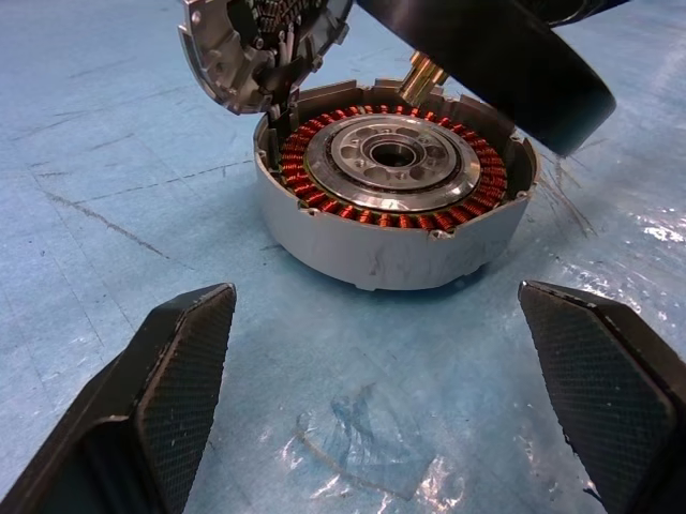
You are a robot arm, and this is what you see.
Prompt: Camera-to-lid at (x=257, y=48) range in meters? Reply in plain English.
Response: Its depth is about 0.127 metres.

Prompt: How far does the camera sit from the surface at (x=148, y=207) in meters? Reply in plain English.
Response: Depth: 0.160 metres.

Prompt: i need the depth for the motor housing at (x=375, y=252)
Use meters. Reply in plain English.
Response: Somewhere near 0.116 metres.

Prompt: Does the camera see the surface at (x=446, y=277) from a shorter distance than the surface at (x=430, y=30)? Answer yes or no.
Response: No.

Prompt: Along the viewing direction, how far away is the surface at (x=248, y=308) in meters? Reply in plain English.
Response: Its depth is about 0.128 metres.

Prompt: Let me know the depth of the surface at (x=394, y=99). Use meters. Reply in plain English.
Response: It's 0.175 metres away.

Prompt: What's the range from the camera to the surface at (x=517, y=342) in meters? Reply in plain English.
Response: The surface at (x=517, y=342) sits about 0.122 metres away.

